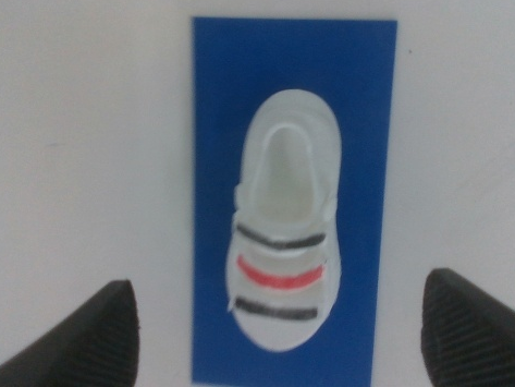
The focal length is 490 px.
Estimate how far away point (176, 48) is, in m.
0.24
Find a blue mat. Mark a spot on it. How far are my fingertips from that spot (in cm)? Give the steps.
Where the fingertips would meet: pixel (281, 319), depth ≈ 11.9 cm
Blue mat: pixel (211, 124), depth ≈ 24.6 cm
Ahead = object depth − fingertip depth = 24.6 − 11.9 = 12.7 cm
Right of the fingertips ≈ -3.1 cm
Down from the fingertips ≈ -6.4 cm
Straight-line distance = √(ahead² + right² + down²) = √(12.7² + (-3.1)² + (-6.4)²) = 14.6 cm
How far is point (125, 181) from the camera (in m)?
0.26
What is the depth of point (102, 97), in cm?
25.1
